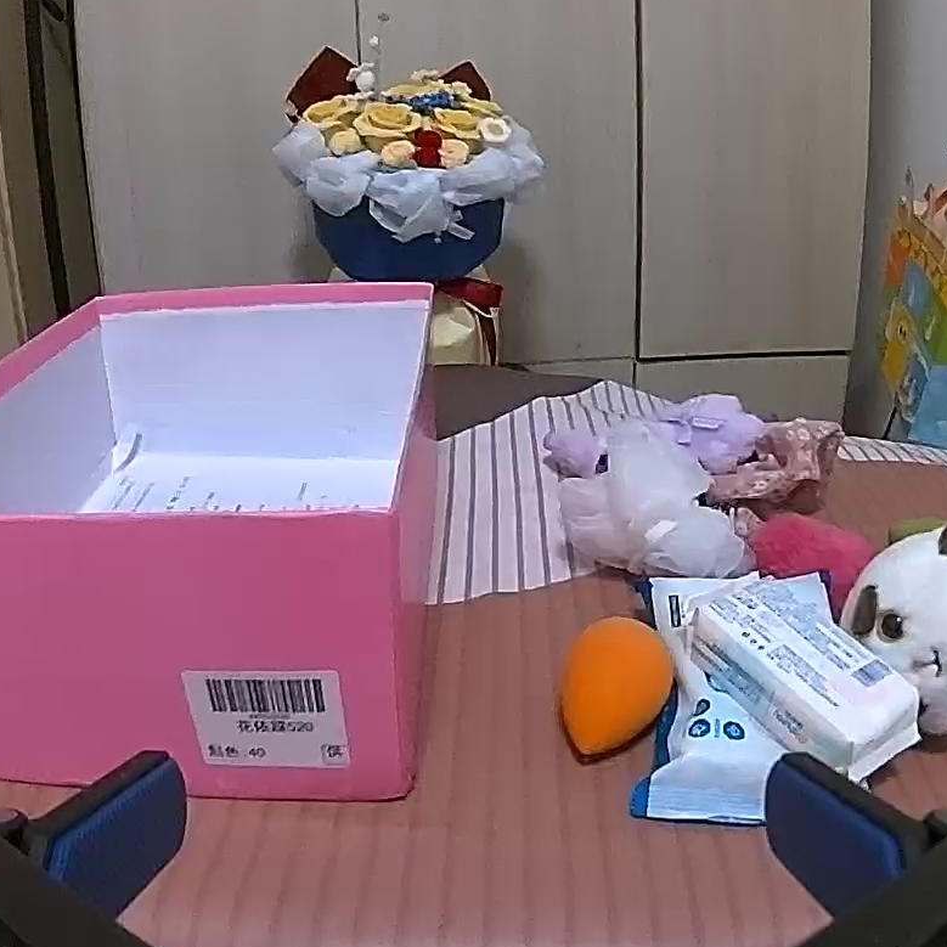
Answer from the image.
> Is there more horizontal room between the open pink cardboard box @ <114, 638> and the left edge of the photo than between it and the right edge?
no
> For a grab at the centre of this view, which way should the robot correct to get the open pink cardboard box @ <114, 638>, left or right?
left
